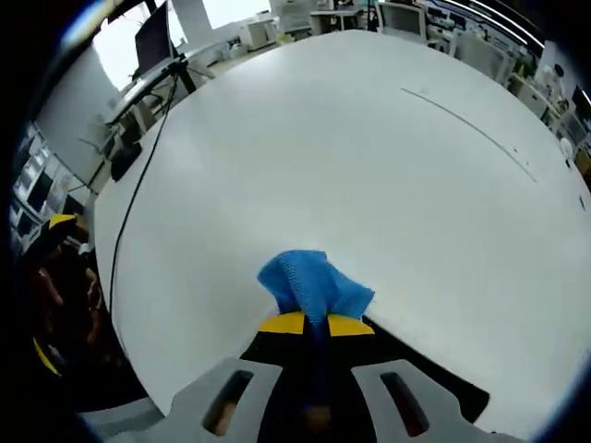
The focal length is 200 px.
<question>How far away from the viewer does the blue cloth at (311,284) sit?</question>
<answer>10.7 centimetres</answer>
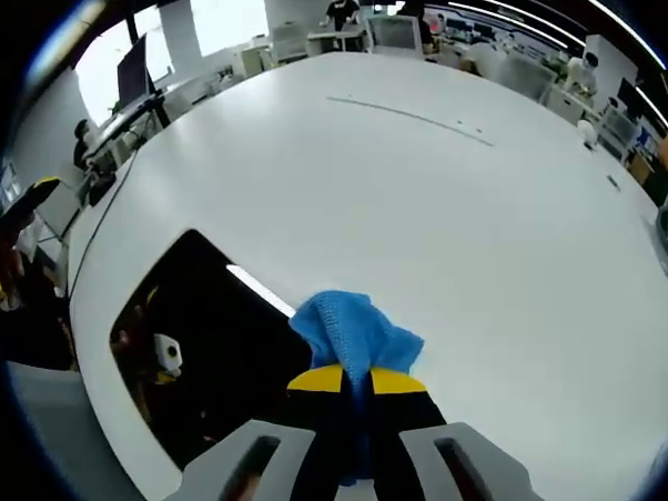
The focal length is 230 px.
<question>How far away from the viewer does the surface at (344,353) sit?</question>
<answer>10.3 centimetres</answer>
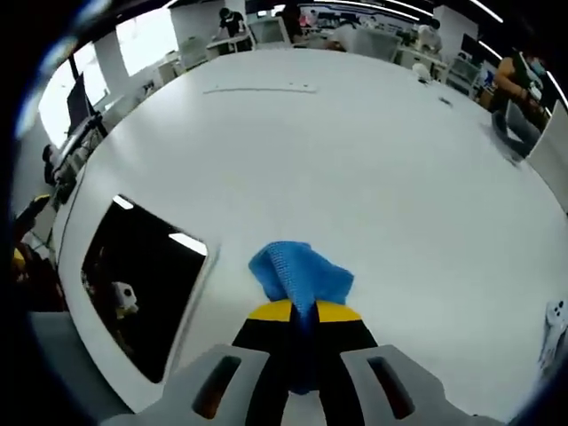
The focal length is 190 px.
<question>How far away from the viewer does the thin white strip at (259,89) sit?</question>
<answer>33.0 centimetres</answer>
